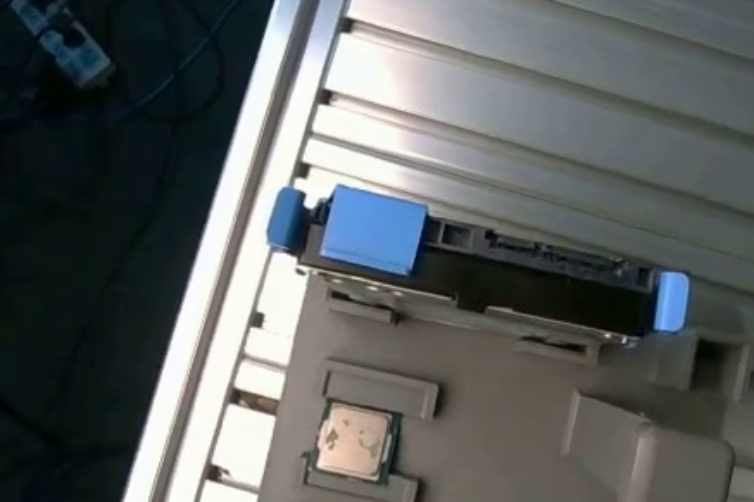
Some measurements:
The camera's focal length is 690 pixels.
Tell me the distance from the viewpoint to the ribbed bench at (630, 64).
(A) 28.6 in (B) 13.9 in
B
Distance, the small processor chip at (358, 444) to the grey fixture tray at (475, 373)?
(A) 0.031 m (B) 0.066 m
B
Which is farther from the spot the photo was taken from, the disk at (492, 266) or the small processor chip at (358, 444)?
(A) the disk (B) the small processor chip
B
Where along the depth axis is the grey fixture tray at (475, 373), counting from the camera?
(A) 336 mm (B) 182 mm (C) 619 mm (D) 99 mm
A
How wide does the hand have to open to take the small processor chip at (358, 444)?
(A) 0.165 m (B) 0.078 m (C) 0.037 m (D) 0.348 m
C
